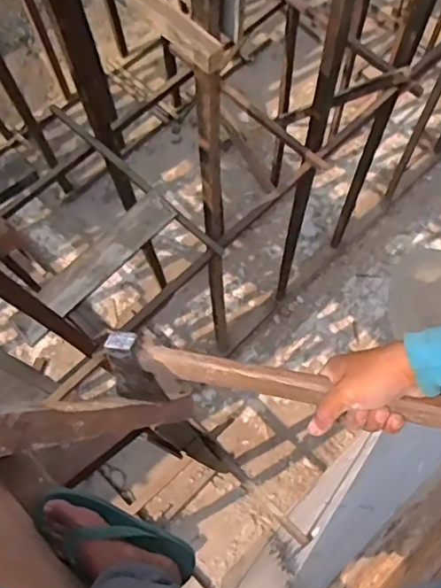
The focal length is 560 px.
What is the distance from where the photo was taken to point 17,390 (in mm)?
2478

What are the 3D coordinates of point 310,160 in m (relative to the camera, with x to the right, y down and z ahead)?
(0.374, -0.535, 2.305)

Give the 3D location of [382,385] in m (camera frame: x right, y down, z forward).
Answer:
(0.139, 0.079, 0.460)

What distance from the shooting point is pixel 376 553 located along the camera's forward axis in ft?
2.75

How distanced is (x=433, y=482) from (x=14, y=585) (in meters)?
0.62

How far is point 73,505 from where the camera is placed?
2.721 ft

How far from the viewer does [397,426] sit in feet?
1.59

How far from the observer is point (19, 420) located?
1.438 ft

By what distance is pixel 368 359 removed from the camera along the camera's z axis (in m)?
0.47

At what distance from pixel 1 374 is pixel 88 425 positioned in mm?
2042

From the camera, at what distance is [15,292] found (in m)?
1.43

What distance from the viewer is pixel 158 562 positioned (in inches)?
30.64

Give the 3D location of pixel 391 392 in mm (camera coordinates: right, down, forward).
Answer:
(147, 85, 459)

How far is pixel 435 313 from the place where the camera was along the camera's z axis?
581 mm

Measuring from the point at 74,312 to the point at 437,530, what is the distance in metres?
1.62

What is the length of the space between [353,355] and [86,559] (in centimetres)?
54.6

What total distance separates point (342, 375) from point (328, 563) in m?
1.07
